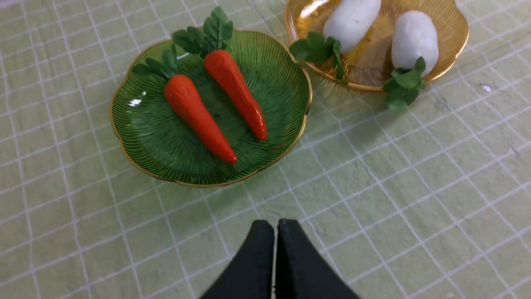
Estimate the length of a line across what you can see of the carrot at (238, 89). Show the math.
Actual size ≈ 12.2 cm
Endpoints: (210, 52), (265, 124)
Size in pixels = √((265 − 210)² + (124 − 52)²) = 91 px
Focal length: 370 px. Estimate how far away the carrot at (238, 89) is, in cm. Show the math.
Distance = focal length × actual size / size in pixels = 370 × 12.2 / 91 = 49.6 cm
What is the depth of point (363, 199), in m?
0.429
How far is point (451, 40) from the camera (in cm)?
51.7
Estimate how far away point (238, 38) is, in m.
0.523
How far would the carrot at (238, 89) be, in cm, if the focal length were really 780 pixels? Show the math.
Distance = focal length × actual size / size in pixels = 780 × 12.2 / 91 = 104.6 cm
